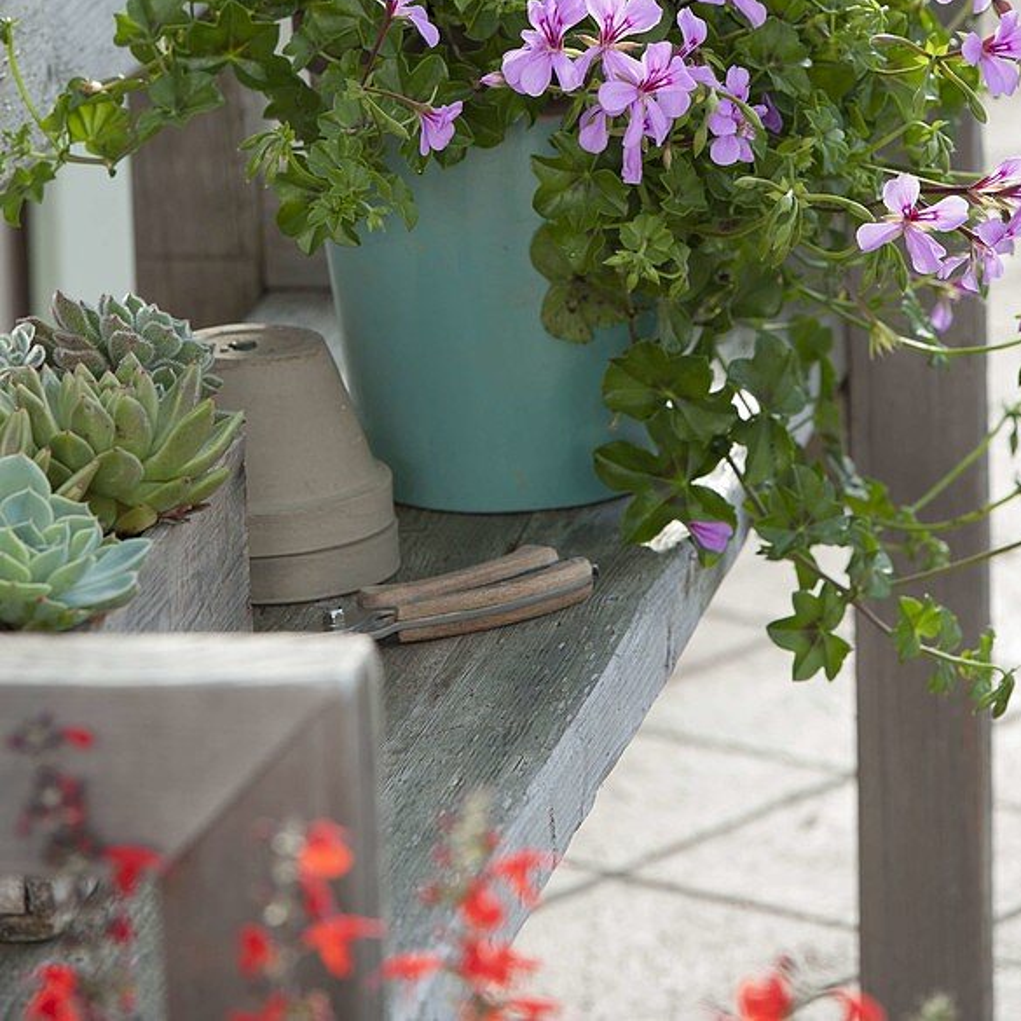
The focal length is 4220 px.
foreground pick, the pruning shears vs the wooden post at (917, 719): pruning shears
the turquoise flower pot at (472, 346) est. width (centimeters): 16
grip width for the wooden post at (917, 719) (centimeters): 7
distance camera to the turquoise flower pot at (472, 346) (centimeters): 188
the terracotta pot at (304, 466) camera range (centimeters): 183
